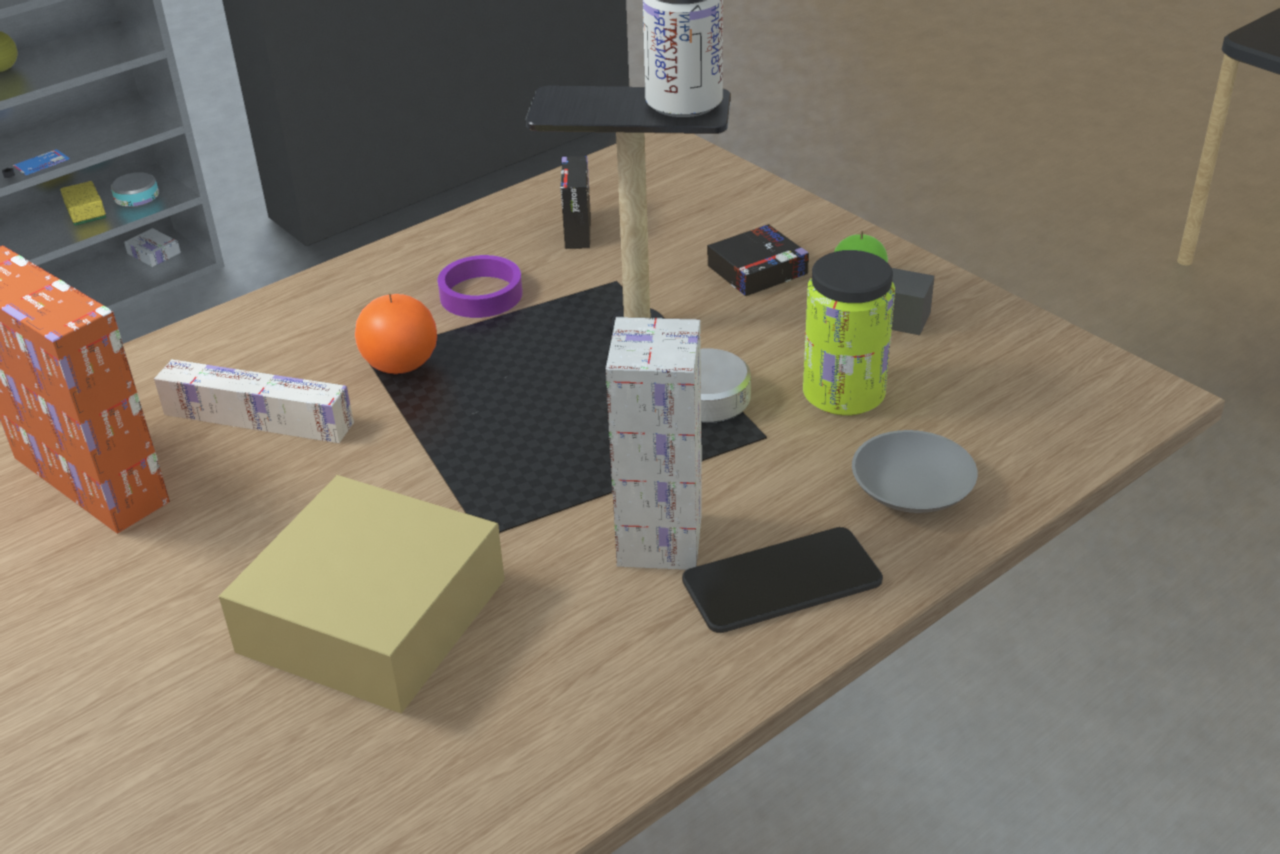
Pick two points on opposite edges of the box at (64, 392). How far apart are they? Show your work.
Physical size ≈ 24.6 cm
Opposite edges: (24, 259), (104, 524)
Size in the image = √((104 − 24)² + (524 − 259)²) = 277 px
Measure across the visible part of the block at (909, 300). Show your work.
Physical size ≈ 6.3 cm
Opposite edges: (906, 332), (913, 272)
Size in the image = √((913 − 906)² + (332 − 272)²) = 60 px
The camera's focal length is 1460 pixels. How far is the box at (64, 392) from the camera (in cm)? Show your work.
Distance = focal length × physical size / size in the image = 1460 × 24.6 / 277 = 129.7 cm
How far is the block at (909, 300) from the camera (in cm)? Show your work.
Distance = focal length × physical size / size in the image = 1460 × 6.3 / 60 = 153.3 cm
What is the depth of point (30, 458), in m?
1.38
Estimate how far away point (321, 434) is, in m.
1.42
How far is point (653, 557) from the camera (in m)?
1.26
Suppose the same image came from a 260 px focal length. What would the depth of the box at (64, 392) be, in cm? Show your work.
Distance = focal length × physical size / size in the image = 260 × 24.6 / 277 = 23.1 cm
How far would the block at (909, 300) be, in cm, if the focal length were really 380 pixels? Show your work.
Distance = focal length × physical size / size in the image = 380 × 6.3 / 60 = 39.9 cm
